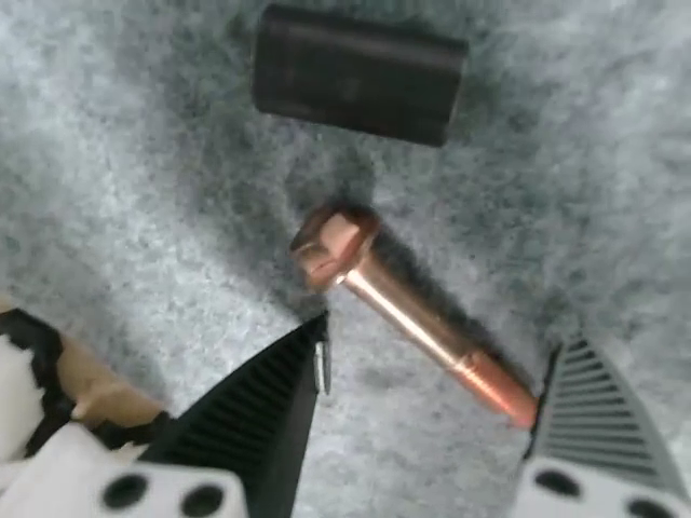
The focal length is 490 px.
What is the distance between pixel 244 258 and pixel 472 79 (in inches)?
2.68

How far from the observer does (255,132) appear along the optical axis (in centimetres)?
10.9

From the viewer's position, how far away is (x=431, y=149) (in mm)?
105

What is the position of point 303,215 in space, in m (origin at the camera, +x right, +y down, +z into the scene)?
(-0.010, -0.010, 0.116)

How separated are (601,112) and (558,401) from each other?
0.189 feet

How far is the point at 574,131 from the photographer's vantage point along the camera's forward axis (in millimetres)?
99

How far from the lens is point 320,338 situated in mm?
123

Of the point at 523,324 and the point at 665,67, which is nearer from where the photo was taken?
the point at 665,67

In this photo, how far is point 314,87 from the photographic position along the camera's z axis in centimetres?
9.7

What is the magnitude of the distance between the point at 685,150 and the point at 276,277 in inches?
3.71

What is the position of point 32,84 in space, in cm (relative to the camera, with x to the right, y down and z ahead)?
(-7.1, -4.0, 11.1)

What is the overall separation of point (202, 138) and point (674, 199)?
0.103 m

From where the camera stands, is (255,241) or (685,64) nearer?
(685,64)

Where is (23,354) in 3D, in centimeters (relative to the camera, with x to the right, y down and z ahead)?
(-9.1, 2.7, 13.7)

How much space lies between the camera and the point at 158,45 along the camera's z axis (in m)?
0.103

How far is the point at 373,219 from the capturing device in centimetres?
11.3

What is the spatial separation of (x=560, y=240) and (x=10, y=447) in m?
0.152

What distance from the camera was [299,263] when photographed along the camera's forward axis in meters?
0.124

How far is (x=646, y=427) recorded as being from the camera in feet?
0.294

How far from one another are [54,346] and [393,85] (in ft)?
0.403
